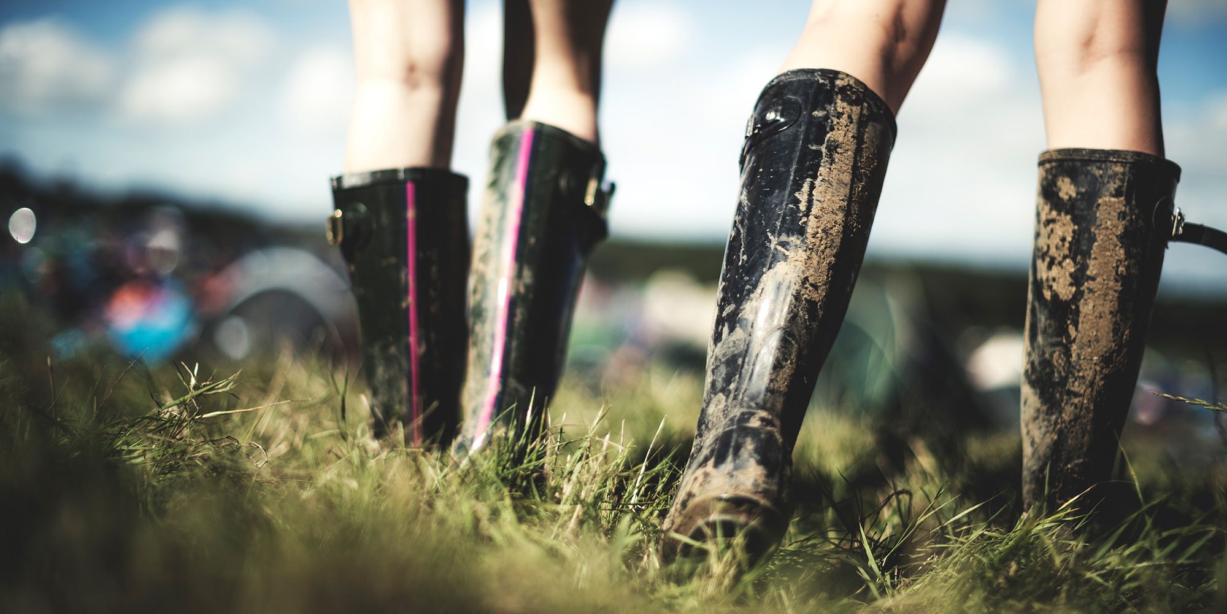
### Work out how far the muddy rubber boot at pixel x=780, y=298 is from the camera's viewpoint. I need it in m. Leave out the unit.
0.558

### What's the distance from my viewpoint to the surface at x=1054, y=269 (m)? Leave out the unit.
0.658

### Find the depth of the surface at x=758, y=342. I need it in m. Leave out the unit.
0.556

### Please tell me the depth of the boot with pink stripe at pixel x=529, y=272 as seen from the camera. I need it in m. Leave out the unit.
0.750

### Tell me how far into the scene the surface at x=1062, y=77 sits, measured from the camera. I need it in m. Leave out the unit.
0.672

